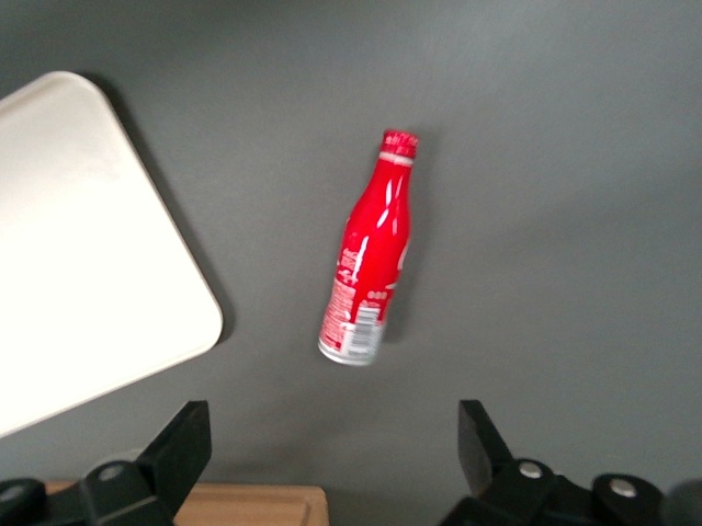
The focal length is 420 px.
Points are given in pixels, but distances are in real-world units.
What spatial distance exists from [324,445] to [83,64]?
388 mm

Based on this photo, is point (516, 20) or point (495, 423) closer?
point (516, 20)

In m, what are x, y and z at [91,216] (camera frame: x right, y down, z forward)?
(-0.228, -0.041, 0.362)

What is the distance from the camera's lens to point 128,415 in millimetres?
408

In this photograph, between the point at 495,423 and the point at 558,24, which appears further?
the point at 495,423

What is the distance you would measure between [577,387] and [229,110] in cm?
37.6

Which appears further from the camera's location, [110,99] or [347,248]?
[110,99]

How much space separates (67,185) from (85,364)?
167mm

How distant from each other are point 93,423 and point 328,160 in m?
0.34

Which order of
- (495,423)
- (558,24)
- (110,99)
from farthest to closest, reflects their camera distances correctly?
(495,423), (110,99), (558,24)

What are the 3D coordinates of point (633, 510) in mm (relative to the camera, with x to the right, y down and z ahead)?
(54, 48, 82)

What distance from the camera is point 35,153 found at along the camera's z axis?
1.159 feet

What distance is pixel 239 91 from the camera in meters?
0.33

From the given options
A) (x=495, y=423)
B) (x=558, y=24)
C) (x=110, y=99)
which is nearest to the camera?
(x=558, y=24)

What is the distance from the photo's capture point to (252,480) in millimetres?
414

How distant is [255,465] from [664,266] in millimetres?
405

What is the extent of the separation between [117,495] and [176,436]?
0.03m

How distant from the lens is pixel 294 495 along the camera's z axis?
0.40 metres

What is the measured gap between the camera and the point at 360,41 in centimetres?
31.8

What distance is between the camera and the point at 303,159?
342 millimetres

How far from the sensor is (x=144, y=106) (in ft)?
1.12

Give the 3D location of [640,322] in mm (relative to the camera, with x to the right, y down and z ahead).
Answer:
(238, 50, 351)

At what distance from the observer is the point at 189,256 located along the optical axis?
0.36 m
